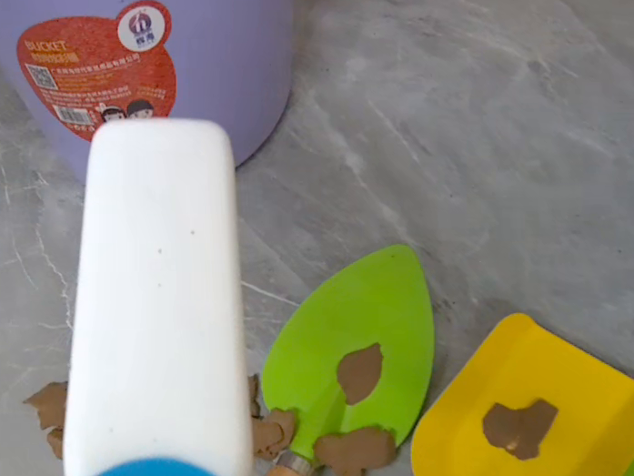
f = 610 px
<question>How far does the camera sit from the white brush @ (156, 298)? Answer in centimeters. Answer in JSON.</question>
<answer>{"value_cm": 11.8}</answer>
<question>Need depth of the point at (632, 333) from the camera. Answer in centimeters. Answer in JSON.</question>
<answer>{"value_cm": 31.9}</answer>
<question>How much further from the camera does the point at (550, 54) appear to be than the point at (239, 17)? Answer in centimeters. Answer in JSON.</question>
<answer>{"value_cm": 11.2}</answer>
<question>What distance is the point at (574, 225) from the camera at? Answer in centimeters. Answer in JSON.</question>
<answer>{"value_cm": 35.3}</answer>
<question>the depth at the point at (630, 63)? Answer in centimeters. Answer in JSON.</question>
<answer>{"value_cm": 41.1}</answer>
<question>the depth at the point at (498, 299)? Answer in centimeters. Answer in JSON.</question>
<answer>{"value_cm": 33.0}</answer>
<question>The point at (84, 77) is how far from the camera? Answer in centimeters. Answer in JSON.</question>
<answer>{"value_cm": 28.5}</answer>
